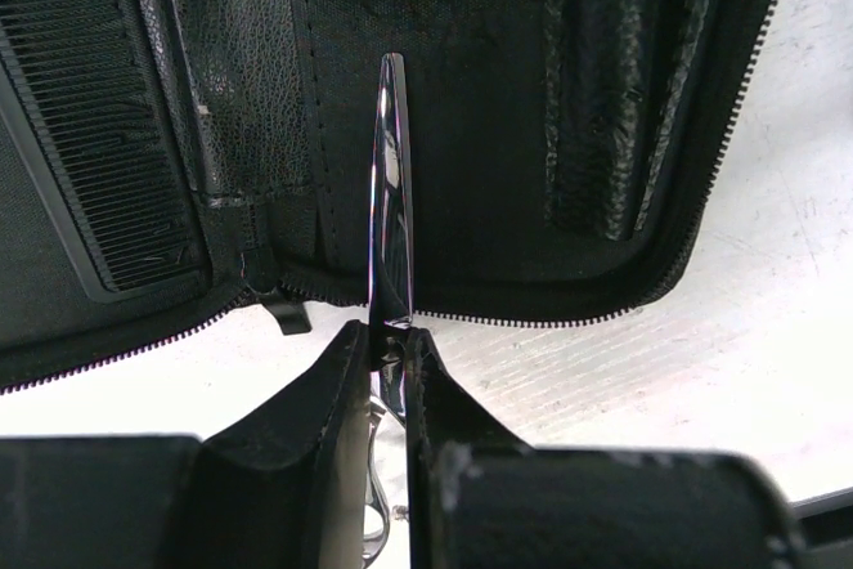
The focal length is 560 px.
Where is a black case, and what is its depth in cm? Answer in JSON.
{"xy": [121, 103], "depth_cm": 11.6}
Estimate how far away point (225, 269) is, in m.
0.141
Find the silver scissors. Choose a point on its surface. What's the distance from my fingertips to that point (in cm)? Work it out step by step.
Where the fingertips would meet: at (389, 338), depth: about 14.9 cm
Silver scissors: at (390, 167), depth: about 13.0 cm
Ahead = object depth - fingertip depth = 13.0 - 14.9 = -1.9 cm
Right of the fingertips: about 0.1 cm
Down from the fingertips: about -4.2 cm
Straight-line distance = sqrt(ahead^2 + right^2 + down^2) = sqrt((-1.9)^2 + 0.1^2 + (-4.2)^2) = 4.6 cm
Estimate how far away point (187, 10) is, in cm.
11.1
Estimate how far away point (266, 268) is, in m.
0.142
